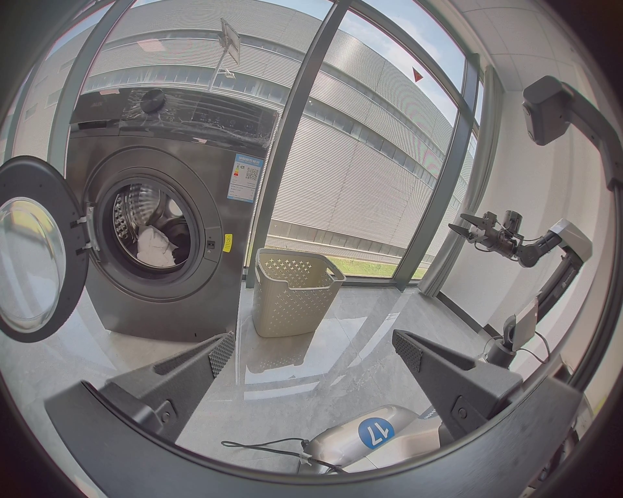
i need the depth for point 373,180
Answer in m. 1.120
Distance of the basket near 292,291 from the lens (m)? 0.630
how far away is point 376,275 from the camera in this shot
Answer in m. 1.595
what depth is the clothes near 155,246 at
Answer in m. 0.494
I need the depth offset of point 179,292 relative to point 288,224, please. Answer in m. -0.619
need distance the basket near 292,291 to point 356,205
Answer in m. 0.809
